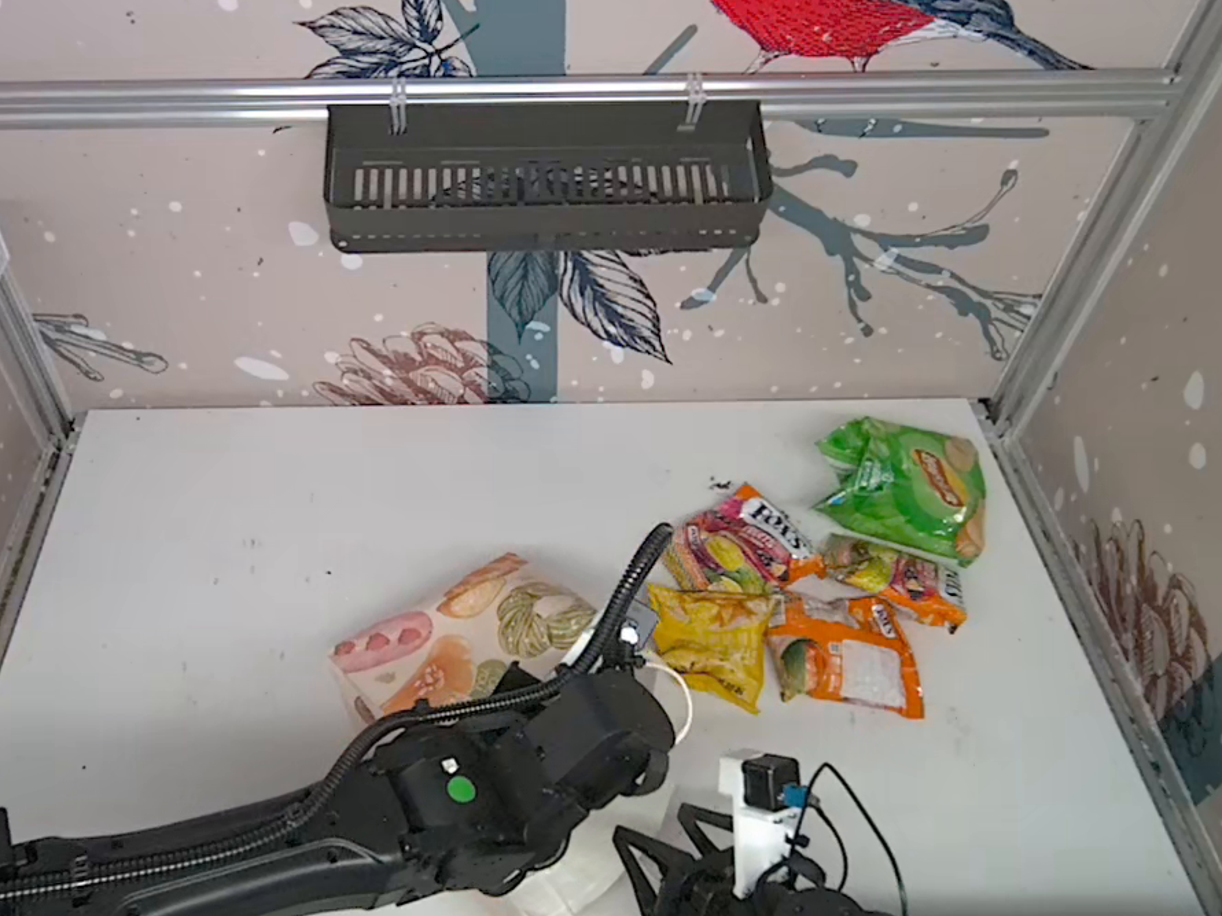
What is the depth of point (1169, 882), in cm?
86.8
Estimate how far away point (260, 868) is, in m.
0.467
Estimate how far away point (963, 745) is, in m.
0.946
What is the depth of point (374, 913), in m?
0.505
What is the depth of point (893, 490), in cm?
104.2
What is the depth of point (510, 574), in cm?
90.9
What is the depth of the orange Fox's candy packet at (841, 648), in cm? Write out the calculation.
True span ≈ 14.7 cm
Edges: (767, 635), (915, 661)
Apparent span = √((915 - 767)² + (661 - 635)²) = 150 px
Focal length ≈ 1000 px
Depth = focal length · true span / apparent span = 1000 · 14.7 / 150 = 98.0 cm
